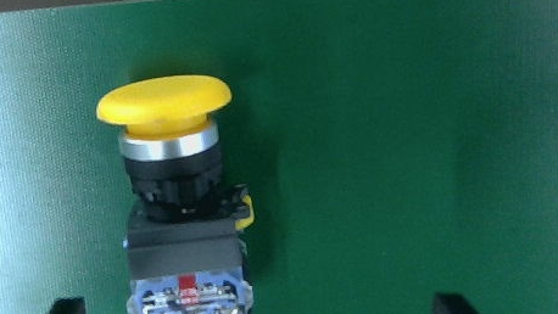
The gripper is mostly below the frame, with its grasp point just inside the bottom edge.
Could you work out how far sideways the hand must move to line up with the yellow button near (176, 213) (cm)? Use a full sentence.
The side-to-side move that centers the gripper on the yellow button near (176, 213) is 2.3 centimeters left.
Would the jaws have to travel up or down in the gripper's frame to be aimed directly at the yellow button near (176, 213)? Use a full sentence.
For pointing at the yellow button near (176, 213), the required vertical shift in the gripper frame is up.
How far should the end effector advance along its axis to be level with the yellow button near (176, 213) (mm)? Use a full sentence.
Moving straight along its axis, the tool tip reaches the level of the yellow button near (176, 213) after 9 millimeters.
